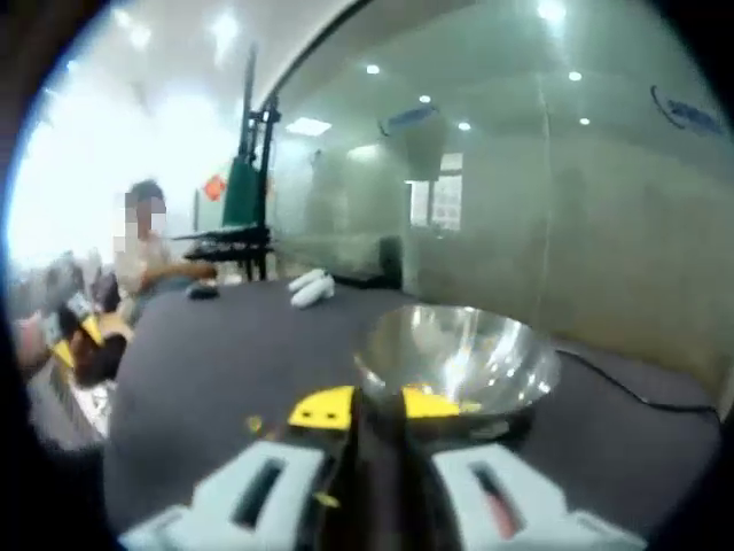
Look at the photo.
### Which has more distance from the camera: the surface at 341,87 or the surface at 232,396?
surface at 341,87

### How far does the surface at 469,273 lie from the point of view of this shot? (in cm)
57.1

### How far into the scene is the surface at 212,325, counting from the camera? (in cm)
38.9

### distance from camera to the surface at 435,437? (in cm)
6.2

### please estimate depth for the surface at 555,346
(in cm)
33.9

### What's the range from the camera to the surface at 299,321? (in cm)
45.4

